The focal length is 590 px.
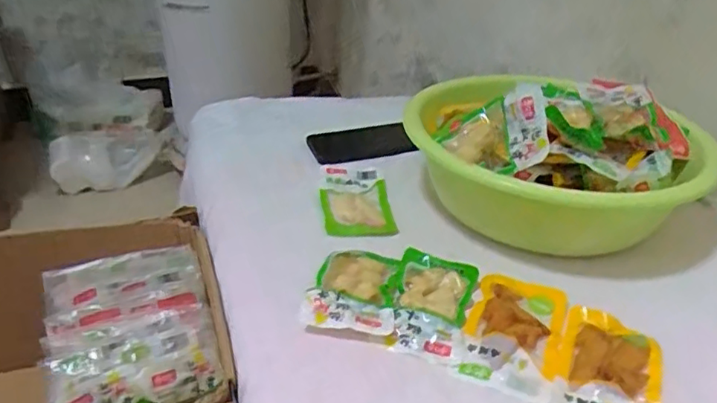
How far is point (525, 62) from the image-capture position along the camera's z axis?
1.180 meters

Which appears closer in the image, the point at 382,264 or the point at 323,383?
the point at 323,383

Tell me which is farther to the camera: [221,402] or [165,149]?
[165,149]

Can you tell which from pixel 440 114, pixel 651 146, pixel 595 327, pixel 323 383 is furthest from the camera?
pixel 440 114

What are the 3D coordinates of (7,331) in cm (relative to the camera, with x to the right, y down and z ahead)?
(-40.1, 14.9, 67.9)

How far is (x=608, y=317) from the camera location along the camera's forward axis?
0.536 metres

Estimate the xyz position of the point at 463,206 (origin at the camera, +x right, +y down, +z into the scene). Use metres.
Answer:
(0.117, 0.005, 0.663)

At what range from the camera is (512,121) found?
596mm

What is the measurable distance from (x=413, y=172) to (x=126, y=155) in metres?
1.179

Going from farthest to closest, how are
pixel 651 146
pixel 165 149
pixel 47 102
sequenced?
pixel 47 102, pixel 165 149, pixel 651 146

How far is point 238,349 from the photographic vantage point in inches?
20.92

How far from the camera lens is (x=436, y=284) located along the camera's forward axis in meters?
0.555

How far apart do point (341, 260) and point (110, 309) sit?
25.5 centimetres

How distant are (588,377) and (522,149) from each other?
0.227 meters

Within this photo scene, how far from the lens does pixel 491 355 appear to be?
19.51 inches

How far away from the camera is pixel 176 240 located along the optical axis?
694 millimetres

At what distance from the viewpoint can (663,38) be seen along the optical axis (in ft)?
2.507

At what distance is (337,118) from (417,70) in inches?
22.70

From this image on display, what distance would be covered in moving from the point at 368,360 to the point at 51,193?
1.616 m

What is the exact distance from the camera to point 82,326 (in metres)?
0.612

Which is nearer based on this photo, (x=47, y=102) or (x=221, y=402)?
(x=221, y=402)

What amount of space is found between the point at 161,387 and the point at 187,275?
0.139 m

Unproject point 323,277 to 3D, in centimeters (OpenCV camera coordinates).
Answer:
(-3.3, 7.3, 57.0)
